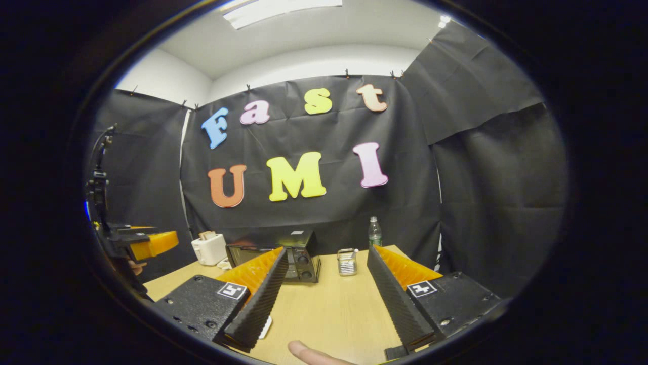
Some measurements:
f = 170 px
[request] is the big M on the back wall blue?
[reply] No, it's yellow.
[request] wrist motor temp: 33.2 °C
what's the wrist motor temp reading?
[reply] The wrist motor temperature is 33.2 °C.
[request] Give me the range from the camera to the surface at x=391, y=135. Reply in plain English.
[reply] Roughly 36.4 inches.
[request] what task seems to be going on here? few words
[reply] Unclear, maybe tabletop manipulation
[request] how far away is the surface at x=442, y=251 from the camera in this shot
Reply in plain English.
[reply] Around 31.1 inches.
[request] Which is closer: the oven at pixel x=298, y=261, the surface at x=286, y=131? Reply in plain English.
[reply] The oven at pixel x=298, y=261.
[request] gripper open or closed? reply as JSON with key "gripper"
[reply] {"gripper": "open"}
